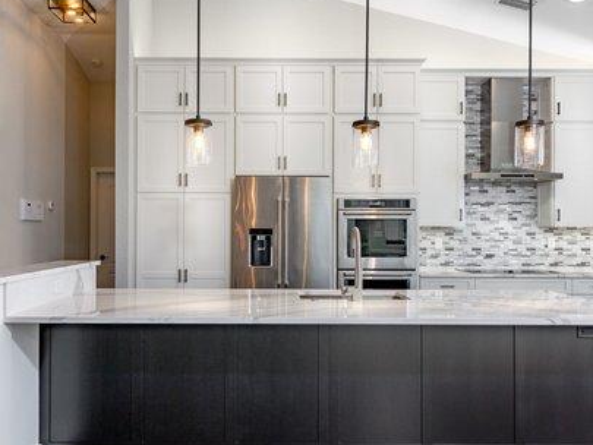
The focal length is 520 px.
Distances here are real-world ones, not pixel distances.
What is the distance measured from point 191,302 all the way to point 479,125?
3641 mm

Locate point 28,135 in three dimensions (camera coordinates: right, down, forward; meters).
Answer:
(-2.43, -0.80, 4.98)

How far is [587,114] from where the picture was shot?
4.73 meters

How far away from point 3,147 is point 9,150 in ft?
0.30

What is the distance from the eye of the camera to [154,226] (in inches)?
188

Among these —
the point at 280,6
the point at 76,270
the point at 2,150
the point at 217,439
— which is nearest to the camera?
the point at 217,439

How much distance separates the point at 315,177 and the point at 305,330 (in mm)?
2160

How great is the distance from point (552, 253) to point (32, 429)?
15.3 feet

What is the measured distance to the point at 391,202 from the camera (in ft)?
15.0

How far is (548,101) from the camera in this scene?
189 inches

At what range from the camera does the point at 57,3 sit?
185 inches

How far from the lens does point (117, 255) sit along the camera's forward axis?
4.75 metres

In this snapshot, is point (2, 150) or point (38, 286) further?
point (2, 150)

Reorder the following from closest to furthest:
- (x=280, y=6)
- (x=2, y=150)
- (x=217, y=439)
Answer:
(x=217, y=439), (x=2, y=150), (x=280, y=6)

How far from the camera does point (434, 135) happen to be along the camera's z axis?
15.8ft

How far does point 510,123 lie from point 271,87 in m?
2.31

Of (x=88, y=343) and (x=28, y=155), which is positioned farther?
(x=28, y=155)

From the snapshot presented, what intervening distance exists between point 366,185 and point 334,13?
6.59ft

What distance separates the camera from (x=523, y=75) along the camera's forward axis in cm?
478

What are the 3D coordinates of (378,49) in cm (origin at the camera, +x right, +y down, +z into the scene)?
(87, -182, 538)

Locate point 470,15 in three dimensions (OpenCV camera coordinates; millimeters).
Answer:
(1733, -2061, 5005)

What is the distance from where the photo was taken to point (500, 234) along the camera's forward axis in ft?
16.9
